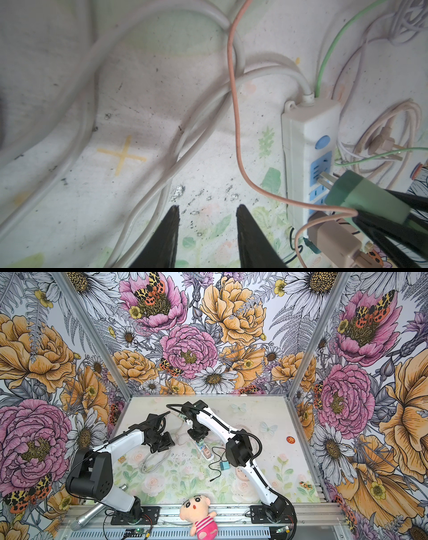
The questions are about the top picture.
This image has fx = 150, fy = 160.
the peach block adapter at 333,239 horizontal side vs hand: right
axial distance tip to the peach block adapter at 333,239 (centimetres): 4
